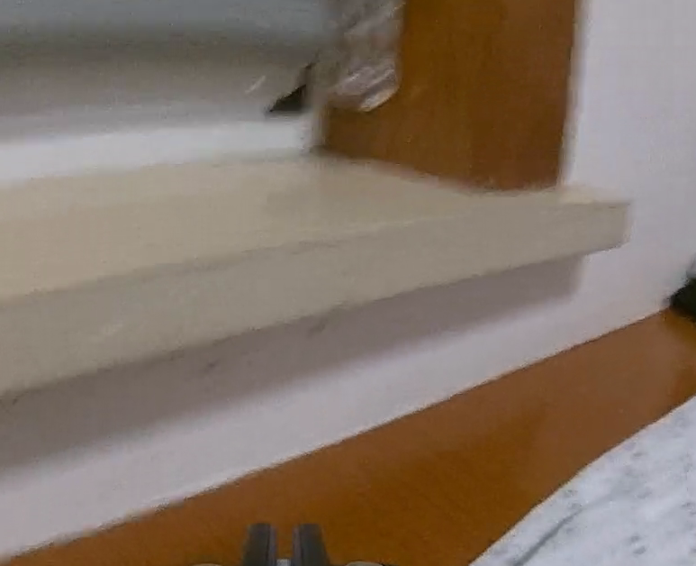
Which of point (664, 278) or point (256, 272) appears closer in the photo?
point (256, 272)

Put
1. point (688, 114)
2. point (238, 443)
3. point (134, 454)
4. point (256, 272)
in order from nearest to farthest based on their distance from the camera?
point (256, 272)
point (134, 454)
point (238, 443)
point (688, 114)

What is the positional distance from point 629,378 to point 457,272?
0.210 meters

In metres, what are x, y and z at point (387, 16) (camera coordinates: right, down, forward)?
(0.021, -0.130, 0.313)

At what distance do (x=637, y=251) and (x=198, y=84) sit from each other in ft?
1.128

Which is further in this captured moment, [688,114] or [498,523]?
[688,114]

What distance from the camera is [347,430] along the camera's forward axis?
31.5 centimetres

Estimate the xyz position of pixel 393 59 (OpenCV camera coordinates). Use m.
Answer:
(0.023, -0.111, 0.323)

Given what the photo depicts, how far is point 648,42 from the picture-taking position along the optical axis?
0.417 metres

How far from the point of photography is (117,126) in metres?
0.298

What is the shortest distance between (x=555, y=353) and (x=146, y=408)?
28.9cm

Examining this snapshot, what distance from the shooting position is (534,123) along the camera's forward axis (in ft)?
1.068

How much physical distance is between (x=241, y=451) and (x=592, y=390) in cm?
22.5

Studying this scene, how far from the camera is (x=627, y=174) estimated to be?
0.439 m

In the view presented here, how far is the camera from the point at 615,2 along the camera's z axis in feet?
1.234

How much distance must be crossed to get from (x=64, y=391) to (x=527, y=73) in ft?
0.821

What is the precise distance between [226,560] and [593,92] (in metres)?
0.328

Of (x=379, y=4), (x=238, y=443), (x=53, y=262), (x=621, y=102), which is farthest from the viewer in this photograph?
(x=621, y=102)

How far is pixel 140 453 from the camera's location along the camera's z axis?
24.2 cm

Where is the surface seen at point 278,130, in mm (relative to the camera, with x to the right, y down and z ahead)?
(-36, -83, 361)

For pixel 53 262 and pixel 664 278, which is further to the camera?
pixel 664 278

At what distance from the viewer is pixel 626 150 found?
430 mm

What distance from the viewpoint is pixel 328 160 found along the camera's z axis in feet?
1.194
